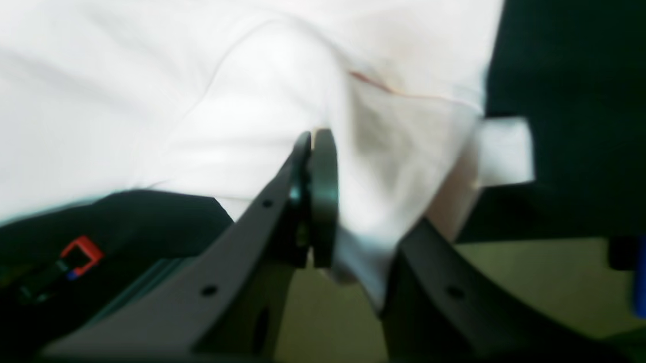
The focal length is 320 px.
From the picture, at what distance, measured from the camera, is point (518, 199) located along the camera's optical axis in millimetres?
160

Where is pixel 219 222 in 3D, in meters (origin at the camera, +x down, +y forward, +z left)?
(0.031, 0.240, 0.078)

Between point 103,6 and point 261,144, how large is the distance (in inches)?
4.16

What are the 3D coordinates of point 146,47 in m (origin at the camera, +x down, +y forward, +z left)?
(-0.070, 0.165, 0.091)

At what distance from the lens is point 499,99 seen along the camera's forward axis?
0.137 m

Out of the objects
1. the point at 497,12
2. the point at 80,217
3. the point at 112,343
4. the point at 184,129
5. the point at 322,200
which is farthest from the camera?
the point at 80,217

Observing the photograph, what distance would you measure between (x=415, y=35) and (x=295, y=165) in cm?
7.8

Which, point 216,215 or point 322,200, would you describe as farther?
point 216,215

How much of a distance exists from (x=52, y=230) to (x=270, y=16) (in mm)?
326

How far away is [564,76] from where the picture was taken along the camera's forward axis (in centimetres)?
12.8

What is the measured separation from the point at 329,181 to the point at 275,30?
88 mm

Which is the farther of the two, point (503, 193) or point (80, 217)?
point (80, 217)

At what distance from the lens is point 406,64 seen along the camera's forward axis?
130mm

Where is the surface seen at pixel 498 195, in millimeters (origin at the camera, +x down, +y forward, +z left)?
(7, 162, -92)

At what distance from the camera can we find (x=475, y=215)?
6.76 inches

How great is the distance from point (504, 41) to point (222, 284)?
14.2 cm

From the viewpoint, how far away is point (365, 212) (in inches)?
3.14

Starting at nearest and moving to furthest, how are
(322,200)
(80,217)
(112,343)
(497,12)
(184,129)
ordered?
1. (112,343)
2. (322,200)
3. (497,12)
4. (184,129)
5. (80,217)

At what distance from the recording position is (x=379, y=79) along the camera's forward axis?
133 millimetres

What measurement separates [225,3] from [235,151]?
7.0 centimetres

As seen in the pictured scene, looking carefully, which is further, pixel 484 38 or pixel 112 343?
pixel 484 38

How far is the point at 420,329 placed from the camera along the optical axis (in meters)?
0.064

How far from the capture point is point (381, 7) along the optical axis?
0.125 m
